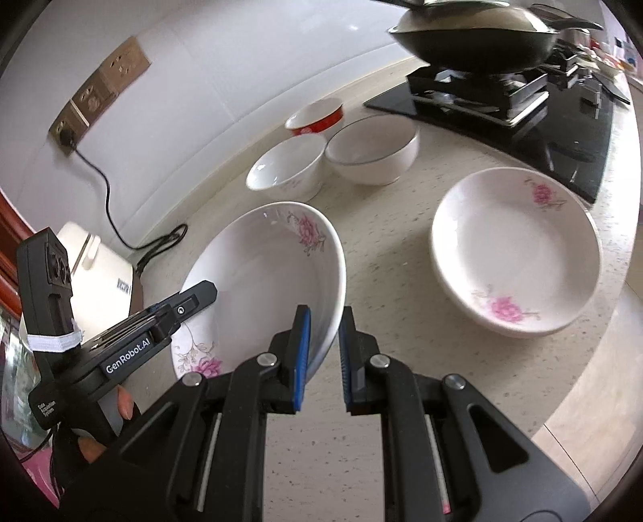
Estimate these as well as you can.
<question>I need the actual distance from the point at (372, 148) to the point at (486, 133), not the on-screen one. (in mm)</question>
<answer>It comes to 163 mm.</answer>
<question>In three-dimensional space, how far apart are the point at (397, 368) and the point at (501, 403) in mm?</question>
<answer>It's about 121 mm.</answer>
<question>Can you tell how much farther the camera is from the point at (486, 133) than from the point at (397, 368) in mm?</question>
<answer>Looks like 173 mm.</answer>
<question>Is the point at (501, 403) more than 200 mm from where the picture was taken? Answer yes or no.</question>
<answer>No.</answer>
